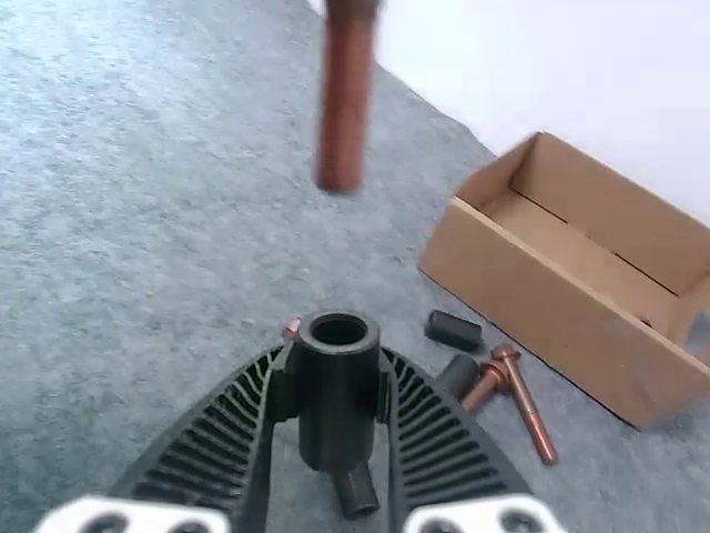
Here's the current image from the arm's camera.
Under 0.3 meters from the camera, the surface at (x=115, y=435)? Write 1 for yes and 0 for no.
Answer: 1
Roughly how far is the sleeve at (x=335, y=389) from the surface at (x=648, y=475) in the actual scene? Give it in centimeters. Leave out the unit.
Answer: 28.4
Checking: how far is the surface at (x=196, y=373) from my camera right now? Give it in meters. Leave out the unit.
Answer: 0.269
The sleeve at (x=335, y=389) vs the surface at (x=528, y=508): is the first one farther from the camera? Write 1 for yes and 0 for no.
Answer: 1
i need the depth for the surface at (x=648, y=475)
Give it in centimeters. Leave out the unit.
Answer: 31.0
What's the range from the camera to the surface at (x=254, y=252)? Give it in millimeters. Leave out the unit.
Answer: 341
